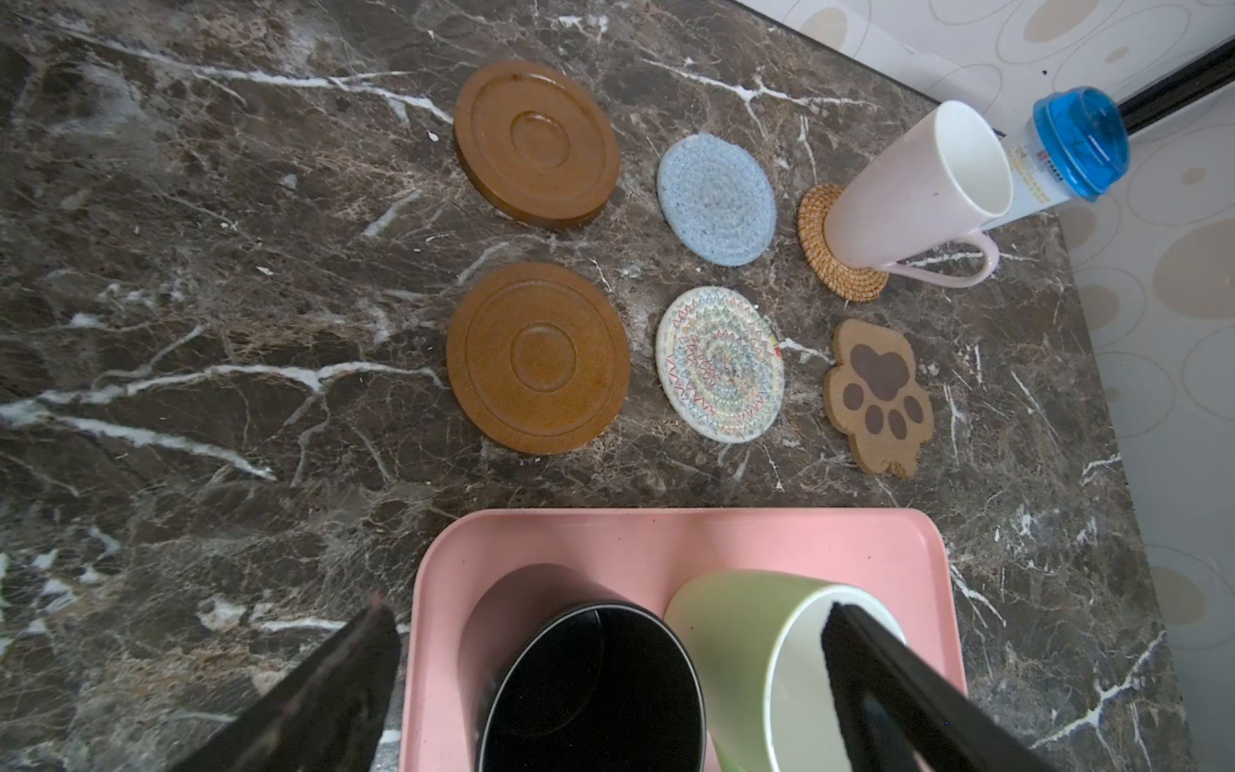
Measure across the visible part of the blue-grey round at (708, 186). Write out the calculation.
Physical span ≈ 10.4 cm
Edge pixels: (678, 141), (756, 258)
Span in the image = √((756 - 678)² + (258 - 141)²) = 141 px
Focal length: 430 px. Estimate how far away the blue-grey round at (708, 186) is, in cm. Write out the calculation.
Distance from the camera = focal length · physical span / span in the image = 430 · 10.4 / 141 = 31.7 cm
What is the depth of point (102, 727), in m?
0.168
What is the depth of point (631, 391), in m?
0.282
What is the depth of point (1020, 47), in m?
0.492
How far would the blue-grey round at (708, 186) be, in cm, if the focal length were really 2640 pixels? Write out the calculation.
Distance from the camera = focal length · physical span / span in the image = 2640 · 10.4 / 141 = 194.7 cm
